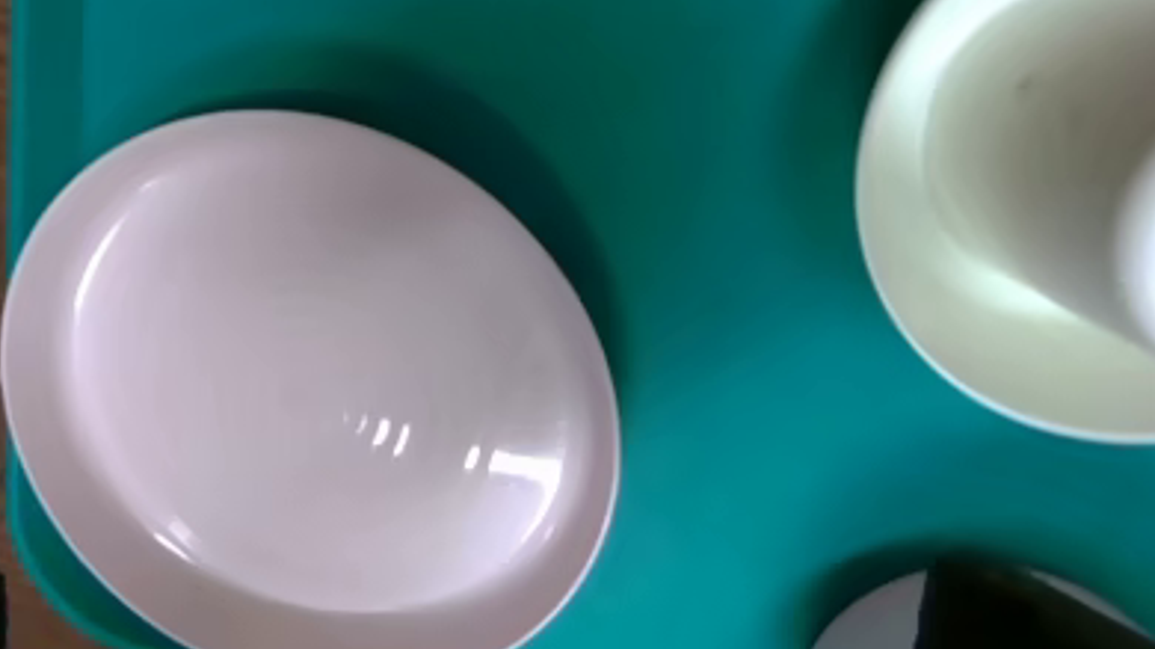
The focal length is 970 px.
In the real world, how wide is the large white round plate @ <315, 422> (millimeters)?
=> ~185 mm
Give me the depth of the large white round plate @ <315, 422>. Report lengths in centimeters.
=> ~29.6 cm
